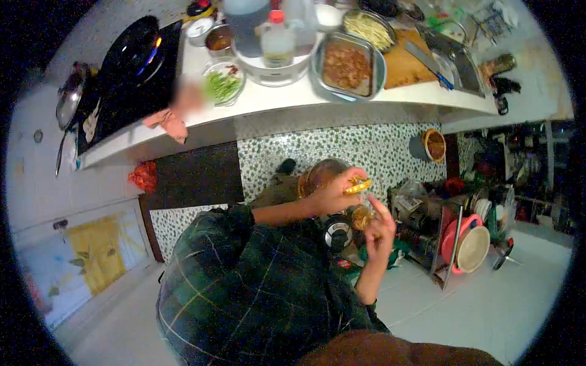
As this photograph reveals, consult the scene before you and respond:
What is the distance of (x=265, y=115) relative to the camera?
130.4 centimetres

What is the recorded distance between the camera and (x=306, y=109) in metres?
1.296

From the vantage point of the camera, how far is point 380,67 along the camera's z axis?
0.496 metres

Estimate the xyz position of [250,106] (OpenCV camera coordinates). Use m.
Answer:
(-0.150, -0.246, 0.601)

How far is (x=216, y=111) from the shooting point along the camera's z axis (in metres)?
0.591

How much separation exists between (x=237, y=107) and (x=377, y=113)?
1.190 metres

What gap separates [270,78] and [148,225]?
156.4 centimetres

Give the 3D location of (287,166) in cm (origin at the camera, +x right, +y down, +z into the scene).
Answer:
(-4.9, -8.2, 135.2)

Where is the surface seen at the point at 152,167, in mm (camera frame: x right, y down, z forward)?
(-1068, -82, 1123)

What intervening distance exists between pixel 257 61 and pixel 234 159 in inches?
37.69

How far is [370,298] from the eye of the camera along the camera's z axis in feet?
1.233

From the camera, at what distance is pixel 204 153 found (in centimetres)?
130.3

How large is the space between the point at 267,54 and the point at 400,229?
50.47 inches

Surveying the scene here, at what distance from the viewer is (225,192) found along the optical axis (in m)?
1.420

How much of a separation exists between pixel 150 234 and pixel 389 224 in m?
1.765

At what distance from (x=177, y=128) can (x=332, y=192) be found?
1.913 feet

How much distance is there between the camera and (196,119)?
23.27 inches

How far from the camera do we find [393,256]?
3.480 ft
